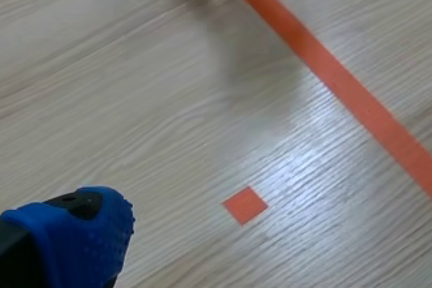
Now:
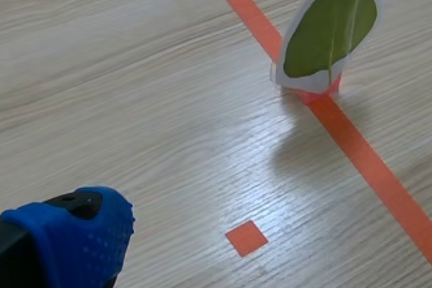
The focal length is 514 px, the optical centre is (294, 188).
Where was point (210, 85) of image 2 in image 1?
[198, 50]
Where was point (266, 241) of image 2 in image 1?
[265, 206]
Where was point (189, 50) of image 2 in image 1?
[175, 17]
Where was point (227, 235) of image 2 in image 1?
[225, 203]
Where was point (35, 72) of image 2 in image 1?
[23, 59]
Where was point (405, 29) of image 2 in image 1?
out of view
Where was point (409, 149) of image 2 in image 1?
[415, 93]
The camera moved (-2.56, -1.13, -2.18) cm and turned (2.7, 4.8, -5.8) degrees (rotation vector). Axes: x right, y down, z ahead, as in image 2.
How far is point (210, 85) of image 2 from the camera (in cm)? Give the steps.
Same point in image 1: (198, 50)
Lens distortion: small
Corrected for the turn = (198, 50) rotated by (-2.7, -4.8, 5.8) degrees = (168, 62)
Disparity in x = 168 - 210 = -42 px
Pixels from centre = 168 - 294 = -126 px
Depth = (focal length * move right - pixels from centre * move ahead) / disparity = (514 * (-2.56) - (-126) * (-2.18)) / (-42) = (-1315.84 - 274.68) / (-42) = -1590.52 / (-42) = 37.9 cm
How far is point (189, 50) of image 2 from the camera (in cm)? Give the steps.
Same point in image 1: (175, 17)
Lens distortion: small
Corrected for the turn = (175, 17) rotated by (-2.7, -4.8, 5.8) degrees = (148, 27)
Disparity in x = 148 - 189 = -41 px
Pixels from centre = 148 - 294 = -146 px
Depth = (focal length * move right - pixels from centre * move ahead) / disparity = (514 * (-2.56) - (-146) * (-2.18)) / (-41) = (-1315.84 - 318.28) / (-41) = -1634.12 / (-41) = 39.9 cm
